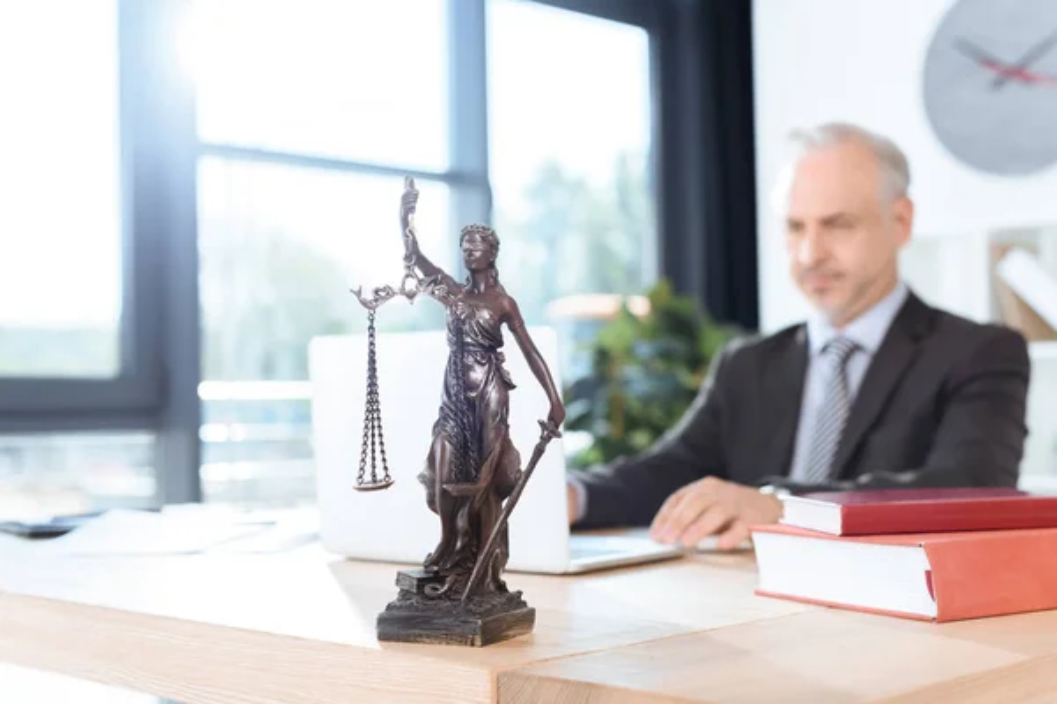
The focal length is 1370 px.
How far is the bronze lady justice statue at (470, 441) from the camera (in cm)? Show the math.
Endpoints: (408, 177), (414, 643)
True span ~ 36.8 cm
Span in pixels = sqrt((414 - 408)**2 + (643 - 177)**2) = 466 px
Distance from the camera = focal length * true span / span in pixels = 1370 * 36.8 / 466 = 108.2 cm
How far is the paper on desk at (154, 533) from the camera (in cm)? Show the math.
Endpoints: (65, 535), (275, 525)
True span ~ 28.0 cm
Span in pixels = sqrt((275 - 65)**2 + (535 - 525)**2) = 210 px
Distance from the camera = focal length * true span / span in pixels = 1370 * 28.0 / 210 = 182.7 cm
